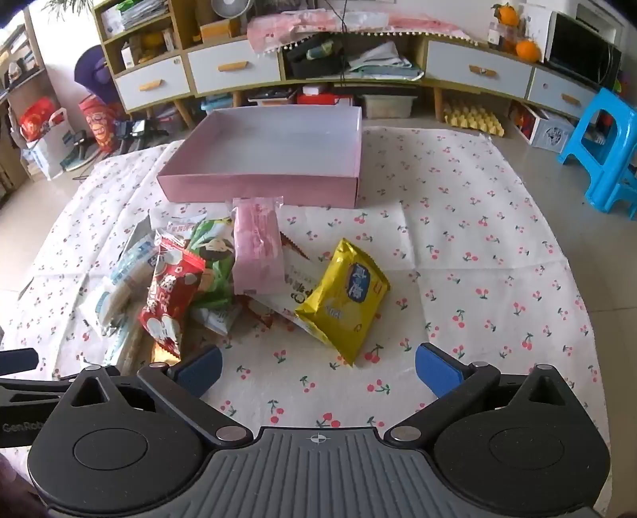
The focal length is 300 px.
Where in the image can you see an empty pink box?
(259, 185)

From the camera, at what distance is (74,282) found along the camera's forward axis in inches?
11.52

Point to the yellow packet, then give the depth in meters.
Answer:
[346,297], 0.229 meters

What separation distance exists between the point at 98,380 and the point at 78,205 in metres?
0.52

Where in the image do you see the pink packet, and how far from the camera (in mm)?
[256,250], 225 mm

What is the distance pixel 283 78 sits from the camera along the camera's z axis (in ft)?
3.13

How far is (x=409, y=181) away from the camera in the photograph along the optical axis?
1.173 ft

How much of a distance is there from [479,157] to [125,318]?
50.2 centimetres

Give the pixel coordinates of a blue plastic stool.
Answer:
[600, 147]

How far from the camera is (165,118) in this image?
3.609ft

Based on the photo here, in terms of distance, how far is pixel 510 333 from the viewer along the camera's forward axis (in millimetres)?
229

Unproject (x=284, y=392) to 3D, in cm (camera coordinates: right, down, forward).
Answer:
(-2.7, 9.1, 21.7)

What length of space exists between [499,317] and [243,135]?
1.457ft

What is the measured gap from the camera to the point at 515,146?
3.275 feet

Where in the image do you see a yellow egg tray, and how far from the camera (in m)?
(473, 116), 1.059 m

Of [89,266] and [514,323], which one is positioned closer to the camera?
[514,323]

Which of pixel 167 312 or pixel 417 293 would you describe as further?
pixel 417 293

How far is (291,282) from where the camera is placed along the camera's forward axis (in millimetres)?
241

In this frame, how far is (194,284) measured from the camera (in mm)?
203

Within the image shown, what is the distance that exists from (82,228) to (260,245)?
14.17 inches

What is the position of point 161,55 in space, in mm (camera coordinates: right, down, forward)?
(-645, -893, 835)

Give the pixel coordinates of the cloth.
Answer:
(457, 247)

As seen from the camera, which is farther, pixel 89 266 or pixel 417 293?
pixel 89 266
